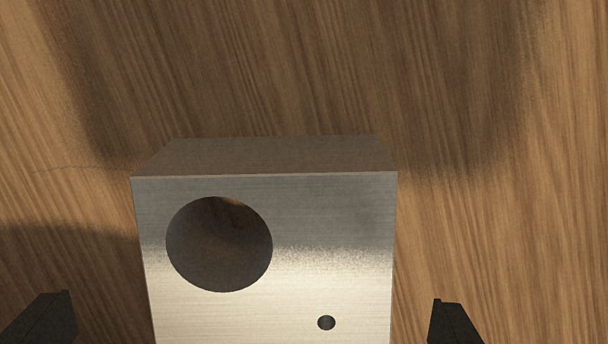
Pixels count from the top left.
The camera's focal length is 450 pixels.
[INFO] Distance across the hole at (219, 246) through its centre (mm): 26
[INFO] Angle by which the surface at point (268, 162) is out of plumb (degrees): 0
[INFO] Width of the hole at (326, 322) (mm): 5
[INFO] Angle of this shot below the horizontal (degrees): 71
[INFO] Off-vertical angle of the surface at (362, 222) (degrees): 90
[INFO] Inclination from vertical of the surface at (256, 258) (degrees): 0
